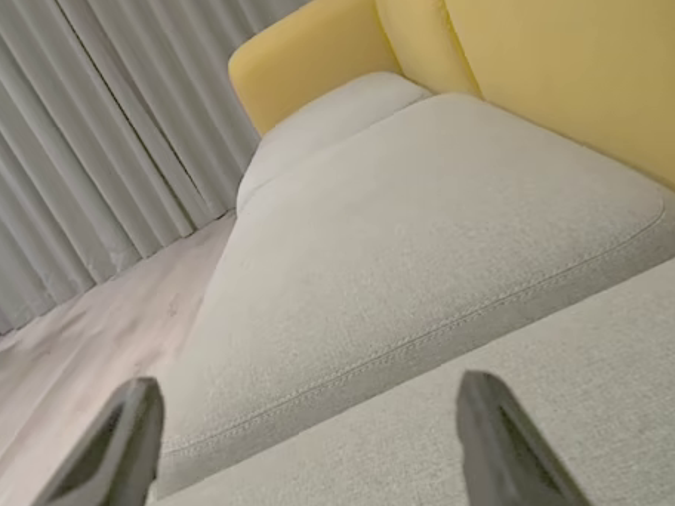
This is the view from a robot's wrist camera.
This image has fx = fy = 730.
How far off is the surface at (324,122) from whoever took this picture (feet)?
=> 6.8 feet
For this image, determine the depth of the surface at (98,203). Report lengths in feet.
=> 12.4 feet
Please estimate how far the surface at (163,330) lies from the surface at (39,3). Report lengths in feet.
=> 6.6 feet
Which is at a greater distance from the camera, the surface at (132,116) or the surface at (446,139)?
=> The surface at (132,116)
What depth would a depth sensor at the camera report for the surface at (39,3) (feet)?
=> 11.6 feet
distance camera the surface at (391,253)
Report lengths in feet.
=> 2.4 feet
